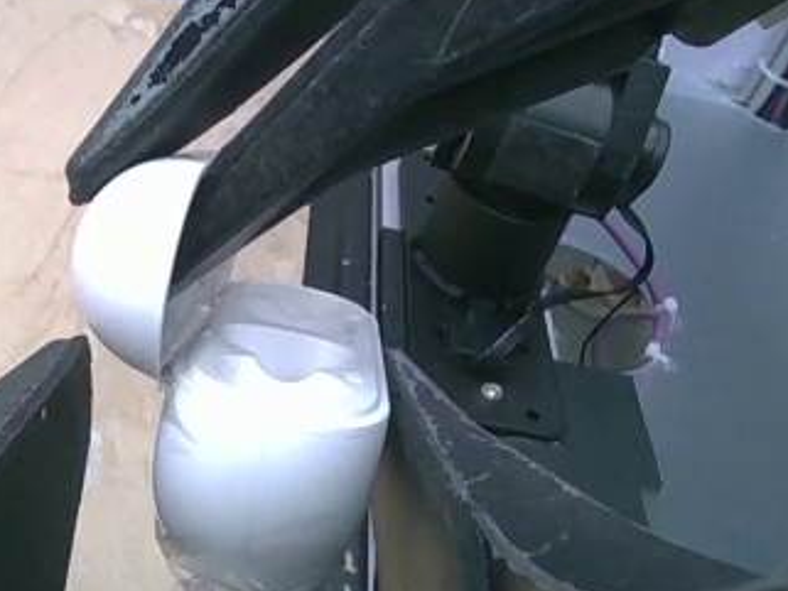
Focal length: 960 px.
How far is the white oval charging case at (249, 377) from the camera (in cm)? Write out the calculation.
Physical size ≈ 4.8 cm
Opposite edges: (176, 158), (318, 581)
Size in the image = sqrt((318 - 176)^2 + (581 - 158)^2) = 446 px
Depth = focal length * physical size / size in the image = 960 * 4.8 / 446 = 10.3 cm
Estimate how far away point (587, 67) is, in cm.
11.8
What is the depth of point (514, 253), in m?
0.441
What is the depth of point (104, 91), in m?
0.563
